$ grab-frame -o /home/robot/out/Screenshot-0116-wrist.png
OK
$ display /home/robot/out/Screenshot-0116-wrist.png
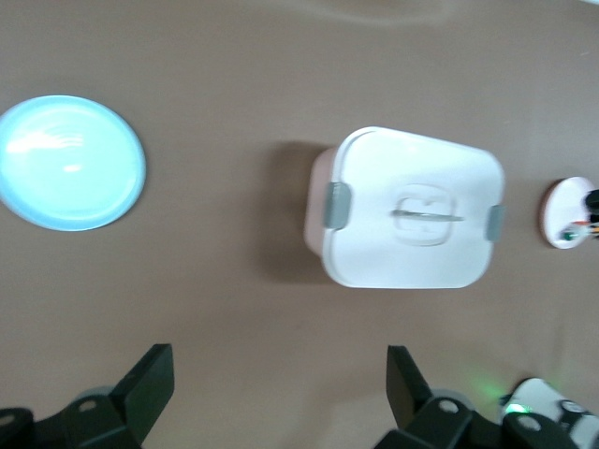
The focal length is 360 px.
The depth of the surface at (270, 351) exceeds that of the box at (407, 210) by 12 cm.
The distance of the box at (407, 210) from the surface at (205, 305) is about 37 cm.
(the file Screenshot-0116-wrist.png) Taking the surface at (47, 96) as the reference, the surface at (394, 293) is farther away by 29 cm.
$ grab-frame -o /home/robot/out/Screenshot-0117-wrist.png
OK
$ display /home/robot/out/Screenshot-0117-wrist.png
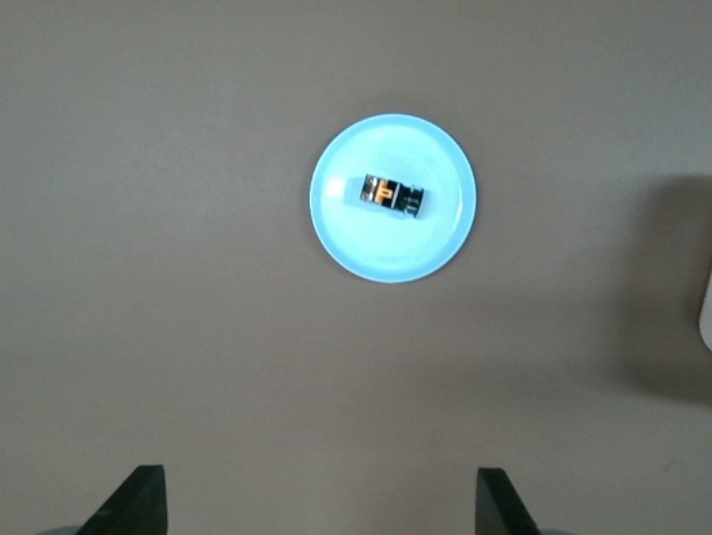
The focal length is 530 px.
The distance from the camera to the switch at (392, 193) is 57 cm.
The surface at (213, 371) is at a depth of 64 cm.
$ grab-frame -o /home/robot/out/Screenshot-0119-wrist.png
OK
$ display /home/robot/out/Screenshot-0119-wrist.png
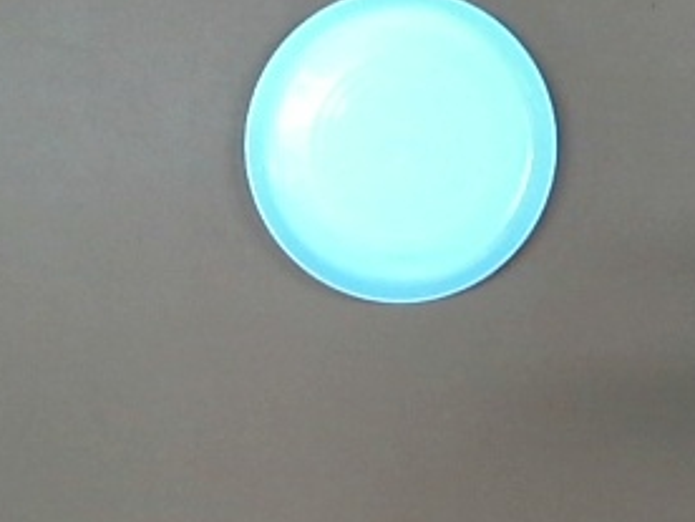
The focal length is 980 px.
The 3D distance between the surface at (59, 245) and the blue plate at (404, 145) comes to 23 cm.
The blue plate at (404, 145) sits 59 cm from the camera.
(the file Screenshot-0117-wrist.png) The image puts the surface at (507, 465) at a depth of 63 cm.
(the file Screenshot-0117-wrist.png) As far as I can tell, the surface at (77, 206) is 63 cm from the camera.
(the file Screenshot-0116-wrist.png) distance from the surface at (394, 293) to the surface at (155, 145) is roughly 54 cm
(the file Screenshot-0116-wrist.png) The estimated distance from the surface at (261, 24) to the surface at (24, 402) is 69 cm.
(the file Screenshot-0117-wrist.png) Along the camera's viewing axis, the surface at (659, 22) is 58 cm out.
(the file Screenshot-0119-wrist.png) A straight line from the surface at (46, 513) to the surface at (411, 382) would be 26 cm long.
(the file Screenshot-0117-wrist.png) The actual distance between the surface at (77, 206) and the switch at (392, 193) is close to 38 cm.
